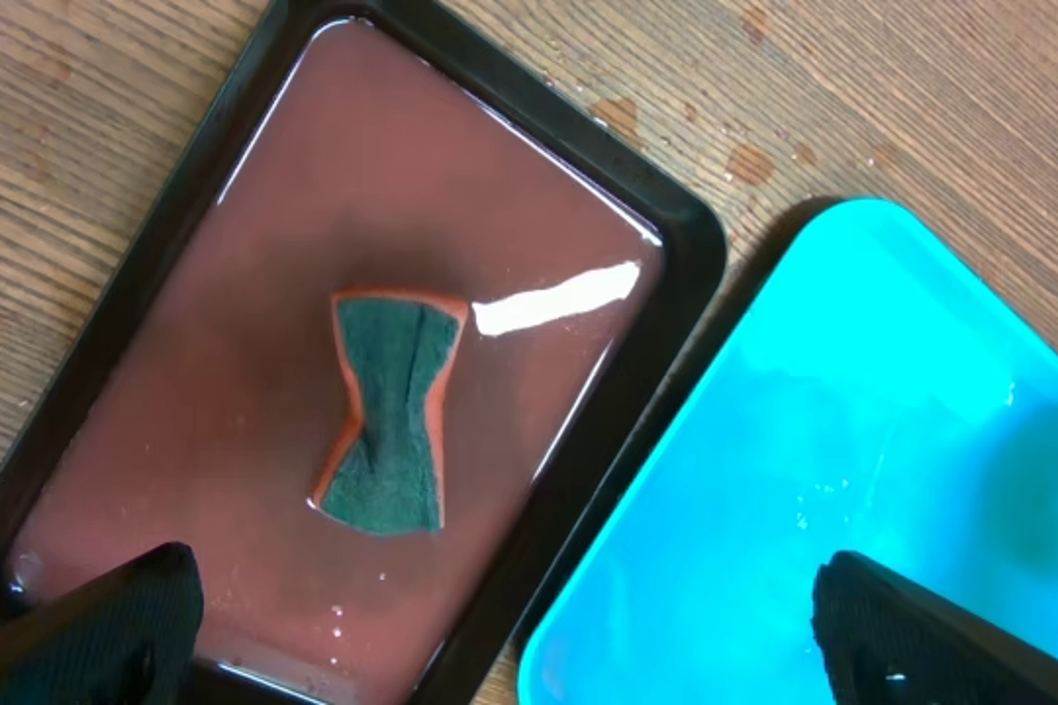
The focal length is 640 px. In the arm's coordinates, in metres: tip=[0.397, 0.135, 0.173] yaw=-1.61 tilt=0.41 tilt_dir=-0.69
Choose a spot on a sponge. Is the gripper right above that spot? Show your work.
Sponge: pixel (396, 326)
Where the gripper would land: (406, 391)
Gap right in the picture ≈ -0.004 m
Gap up in the picture ≈ 0.025 m
Picture right, in the arm's axes = (cos(yaw), sin(yaw)) = (cos(-1.61), sin(-1.61)) = (-0.039, -0.999)
Picture up, in the arm's axes = (-sin(yaw), cos(yaw)) = (0.999, -0.039)
Move = gap right * picture right + gap up * picture up = -0.004 * (-0.039, -0.999) + 0.025 * (0.999, -0.039) = (0.025, 0.003) m
Target = tip + move = (0.397, 0.135) + (0.025, 0.003) = (0.422, 0.138) m
Distance to move = sqrt(0.025^2 + 0.003^2) = 0.025 m
Lined up (within 0.02 m)? 0.025 >= 0.02, so no
